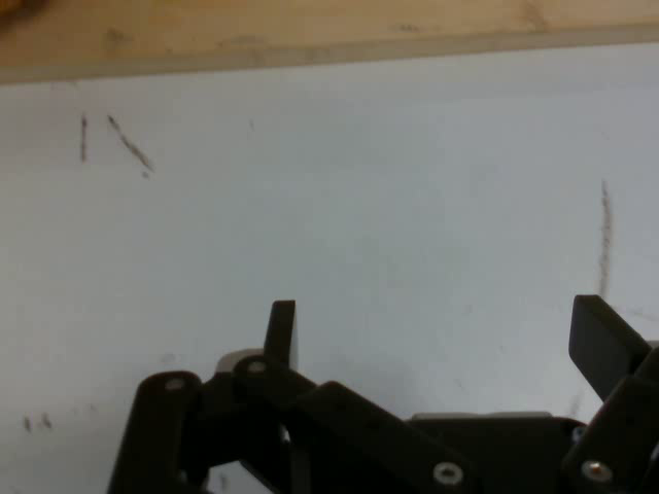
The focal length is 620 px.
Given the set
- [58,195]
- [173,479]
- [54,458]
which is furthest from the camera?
[58,195]

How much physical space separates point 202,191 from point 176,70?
7.7 centimetres

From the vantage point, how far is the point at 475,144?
351mm

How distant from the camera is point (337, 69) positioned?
0.37m

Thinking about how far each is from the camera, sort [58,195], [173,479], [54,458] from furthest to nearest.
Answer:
[58,195], [54,458], [173,479]

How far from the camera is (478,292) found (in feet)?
1.06

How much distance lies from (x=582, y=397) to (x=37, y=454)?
0.862 feet

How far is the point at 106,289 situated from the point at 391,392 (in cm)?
15.5

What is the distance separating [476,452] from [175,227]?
0.26 metres

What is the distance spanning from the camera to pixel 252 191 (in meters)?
0.34

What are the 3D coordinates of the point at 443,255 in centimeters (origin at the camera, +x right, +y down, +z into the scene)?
(6.0, 0.5, 33.0)

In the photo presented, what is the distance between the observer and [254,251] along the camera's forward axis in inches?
13.00

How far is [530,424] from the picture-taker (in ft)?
0.38

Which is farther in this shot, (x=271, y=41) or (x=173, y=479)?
(x=271, y=41)

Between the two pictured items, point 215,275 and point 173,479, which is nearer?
point 173,479

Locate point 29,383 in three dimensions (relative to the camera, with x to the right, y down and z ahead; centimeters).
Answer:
(-14.7, 6.7, 30.8)

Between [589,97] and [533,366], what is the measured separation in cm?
16.1

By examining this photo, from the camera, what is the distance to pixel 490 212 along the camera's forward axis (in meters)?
0.34

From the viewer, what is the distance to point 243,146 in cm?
35.0

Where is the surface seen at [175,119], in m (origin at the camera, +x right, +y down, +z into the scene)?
(-0.088, -0.072, 0.355)

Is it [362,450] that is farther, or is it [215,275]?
[215,275]

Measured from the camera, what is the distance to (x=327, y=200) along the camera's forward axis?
1.115 feet

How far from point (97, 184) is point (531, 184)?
0.24 metres
